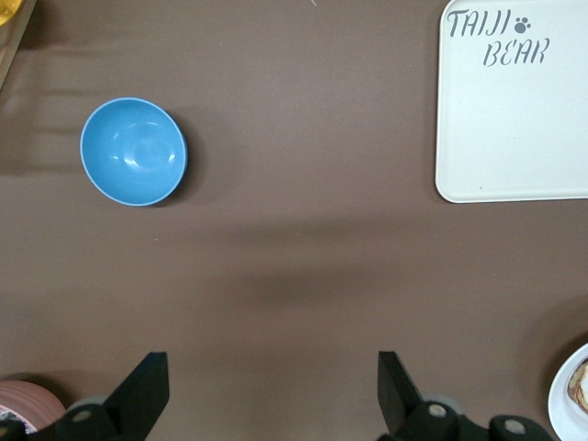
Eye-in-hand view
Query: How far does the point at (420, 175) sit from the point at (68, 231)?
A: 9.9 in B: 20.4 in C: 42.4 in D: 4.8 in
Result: B: 20.4 in
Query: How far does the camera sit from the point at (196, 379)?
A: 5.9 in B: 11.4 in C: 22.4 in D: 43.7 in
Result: C: 22.4 in
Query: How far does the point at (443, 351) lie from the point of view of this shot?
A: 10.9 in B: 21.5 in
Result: B: 21.5 in
